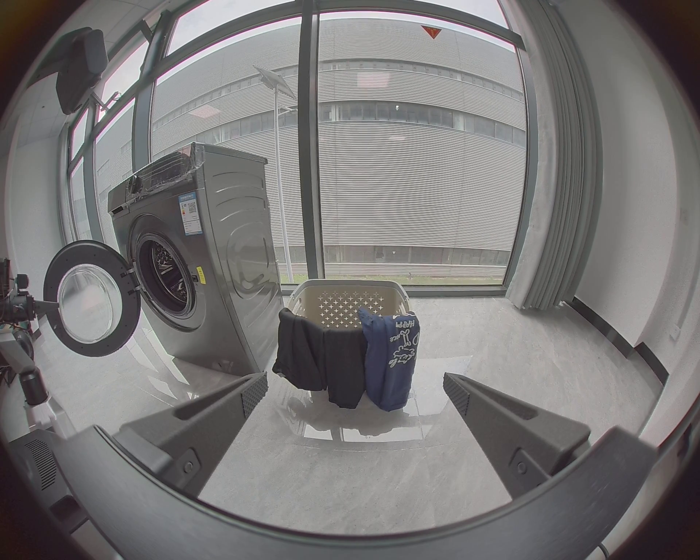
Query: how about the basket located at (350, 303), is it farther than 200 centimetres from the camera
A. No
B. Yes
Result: A
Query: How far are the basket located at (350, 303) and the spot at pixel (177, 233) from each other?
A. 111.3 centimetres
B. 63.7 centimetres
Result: B
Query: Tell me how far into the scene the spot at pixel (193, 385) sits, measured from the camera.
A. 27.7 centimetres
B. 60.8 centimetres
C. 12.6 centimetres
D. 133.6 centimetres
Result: B
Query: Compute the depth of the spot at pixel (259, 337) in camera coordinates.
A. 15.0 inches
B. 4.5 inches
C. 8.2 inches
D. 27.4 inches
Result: D
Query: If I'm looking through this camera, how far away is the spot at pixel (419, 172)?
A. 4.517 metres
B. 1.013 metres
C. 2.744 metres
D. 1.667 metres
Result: B
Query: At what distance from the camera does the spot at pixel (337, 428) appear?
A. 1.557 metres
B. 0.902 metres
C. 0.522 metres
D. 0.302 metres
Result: C
